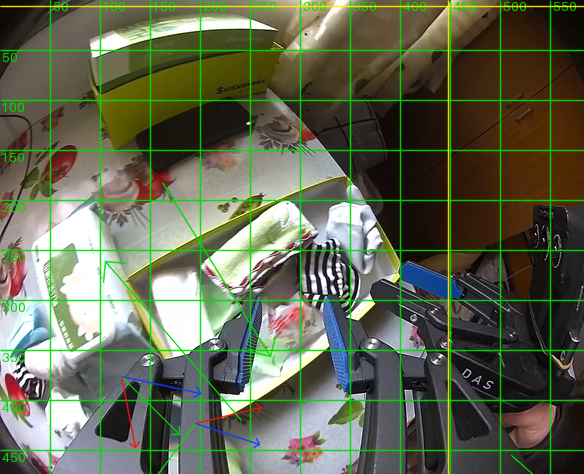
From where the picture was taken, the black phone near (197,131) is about 9.9in away.
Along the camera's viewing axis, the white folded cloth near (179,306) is 6.9in out.
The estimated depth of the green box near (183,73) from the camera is 7.4in.
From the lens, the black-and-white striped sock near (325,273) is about 9.4in away.
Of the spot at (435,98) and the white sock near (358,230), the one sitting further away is the spot at (435,98).
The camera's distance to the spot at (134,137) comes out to 8.7in.
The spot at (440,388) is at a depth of 2.0in.
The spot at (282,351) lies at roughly 8.2in from the camera.
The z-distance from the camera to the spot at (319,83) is 14.2in.
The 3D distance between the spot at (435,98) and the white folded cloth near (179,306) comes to 37.1in.
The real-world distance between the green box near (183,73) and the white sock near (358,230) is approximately 11.2in.
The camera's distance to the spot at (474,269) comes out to 31.4in.
